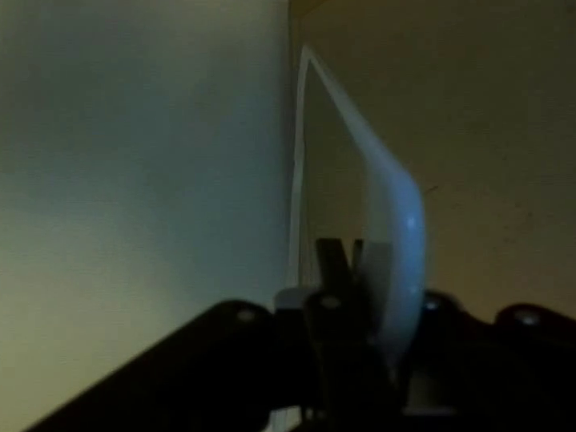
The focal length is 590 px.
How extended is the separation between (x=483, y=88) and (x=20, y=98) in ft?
1.251

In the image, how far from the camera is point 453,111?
1.455ft

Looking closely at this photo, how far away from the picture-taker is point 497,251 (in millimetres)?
413

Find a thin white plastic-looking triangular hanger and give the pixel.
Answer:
[405,229]

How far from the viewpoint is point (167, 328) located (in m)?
0.568

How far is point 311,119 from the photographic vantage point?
0.609 m

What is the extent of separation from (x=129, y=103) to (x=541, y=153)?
359 millimetres

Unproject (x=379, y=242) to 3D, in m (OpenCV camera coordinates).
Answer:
(0.021, 0.006, 0.143)

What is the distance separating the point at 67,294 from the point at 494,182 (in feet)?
1.214

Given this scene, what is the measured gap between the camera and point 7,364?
496mm

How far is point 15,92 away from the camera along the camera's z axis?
503 mm

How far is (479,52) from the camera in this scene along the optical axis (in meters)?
0.421

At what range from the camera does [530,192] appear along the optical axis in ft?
1.281

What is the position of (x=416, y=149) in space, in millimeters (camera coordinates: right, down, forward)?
(101, -53, 481)

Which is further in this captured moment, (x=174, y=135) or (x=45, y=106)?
(x=174, y=135)

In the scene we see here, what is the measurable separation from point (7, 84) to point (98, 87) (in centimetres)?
7.9

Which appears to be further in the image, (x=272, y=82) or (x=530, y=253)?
(x=272, y=82)

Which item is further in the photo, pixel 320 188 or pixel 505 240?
pixel 320 188
